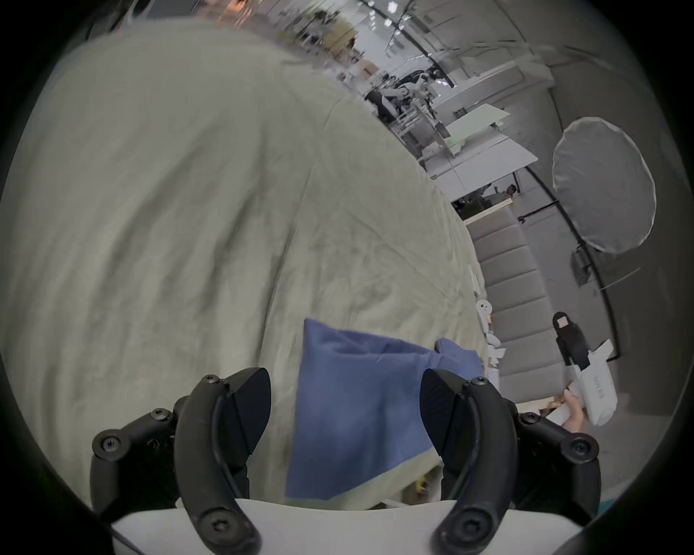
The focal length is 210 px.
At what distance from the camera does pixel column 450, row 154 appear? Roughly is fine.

Approximately 3.12 meters.

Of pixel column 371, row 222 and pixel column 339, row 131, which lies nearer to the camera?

Closer: pixel column 371, row 222

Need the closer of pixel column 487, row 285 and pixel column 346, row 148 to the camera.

I'd say pixel column 346, row 148.

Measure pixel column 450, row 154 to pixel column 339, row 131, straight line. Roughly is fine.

Roughly 3.98 meters in a straight line.

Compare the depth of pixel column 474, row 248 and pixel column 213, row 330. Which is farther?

The farther one is pixel column 474, row 248.

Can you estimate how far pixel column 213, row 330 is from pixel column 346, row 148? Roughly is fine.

approx 0.36 meters

